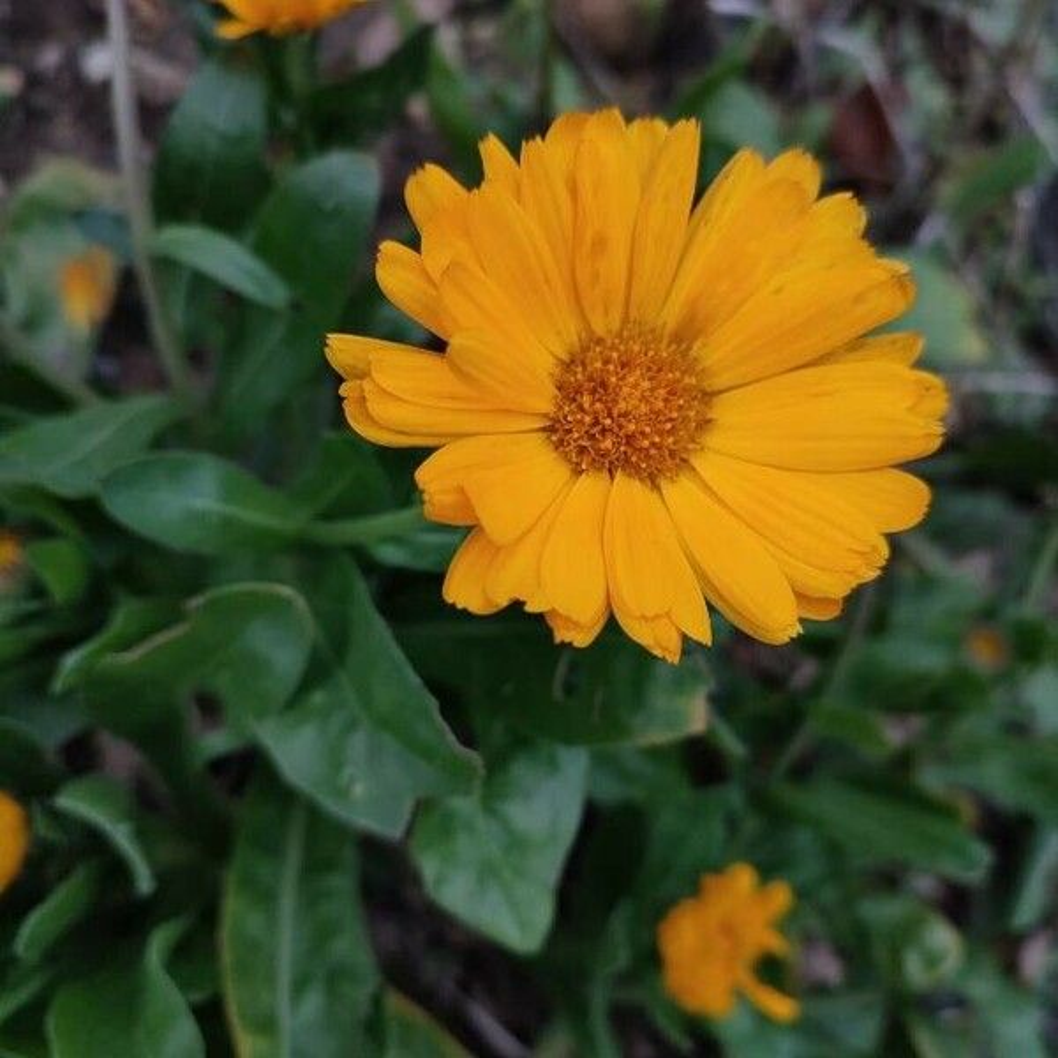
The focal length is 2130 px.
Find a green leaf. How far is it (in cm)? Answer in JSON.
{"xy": [565, 683], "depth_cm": 23.5}
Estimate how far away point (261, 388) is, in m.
0.247
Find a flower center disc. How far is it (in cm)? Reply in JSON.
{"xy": [630, 404], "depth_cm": 21.1}
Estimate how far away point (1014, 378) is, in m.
0.315
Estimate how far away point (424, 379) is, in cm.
19.0
